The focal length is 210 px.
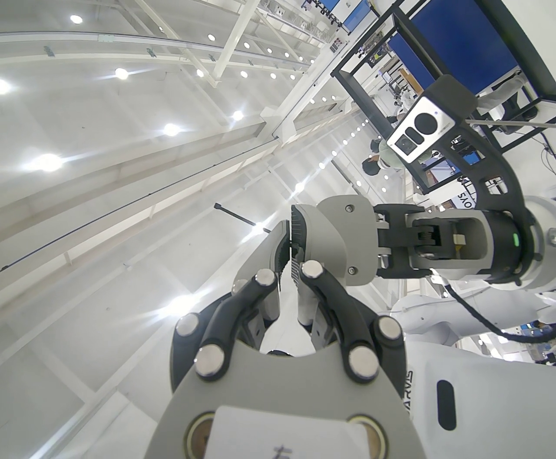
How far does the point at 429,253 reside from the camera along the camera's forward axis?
0.138m

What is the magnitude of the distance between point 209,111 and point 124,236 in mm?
3181

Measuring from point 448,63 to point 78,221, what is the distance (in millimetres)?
5306

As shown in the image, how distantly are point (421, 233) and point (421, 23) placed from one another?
5.235ft

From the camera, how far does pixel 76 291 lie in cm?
343.0

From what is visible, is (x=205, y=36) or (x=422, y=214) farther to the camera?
(x=205, y=36)

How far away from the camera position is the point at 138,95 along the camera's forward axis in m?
3.748

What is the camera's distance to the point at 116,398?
326.0 cm

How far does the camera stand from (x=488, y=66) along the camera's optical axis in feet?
3.423

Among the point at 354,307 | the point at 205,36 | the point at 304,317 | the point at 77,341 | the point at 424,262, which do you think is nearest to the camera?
the point at 354,307

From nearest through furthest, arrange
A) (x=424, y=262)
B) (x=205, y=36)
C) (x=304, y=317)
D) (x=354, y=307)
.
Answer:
(x=354, y=307), (x=304, y=317), (x=424, y=262), (x=205, y=36)

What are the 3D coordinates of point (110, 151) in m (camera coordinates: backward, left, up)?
(-3.326, 3.015, 1.161)

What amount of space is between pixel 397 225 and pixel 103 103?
16.475 feet

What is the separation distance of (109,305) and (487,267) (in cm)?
512.3

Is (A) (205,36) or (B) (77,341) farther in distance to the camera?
(A) (205,36)

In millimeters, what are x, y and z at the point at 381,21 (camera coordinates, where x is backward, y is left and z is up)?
(-844, -405, 846)

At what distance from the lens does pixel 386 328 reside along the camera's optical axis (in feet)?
0.221

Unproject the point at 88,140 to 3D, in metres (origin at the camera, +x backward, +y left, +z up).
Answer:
(-3.141, 3.262, 1.297)

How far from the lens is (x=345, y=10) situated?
14.266 ft

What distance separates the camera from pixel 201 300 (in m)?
3.983

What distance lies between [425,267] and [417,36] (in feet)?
3.720

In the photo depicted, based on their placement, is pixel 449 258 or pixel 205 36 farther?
pixel 205 36

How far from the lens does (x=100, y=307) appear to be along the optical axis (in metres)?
3.532
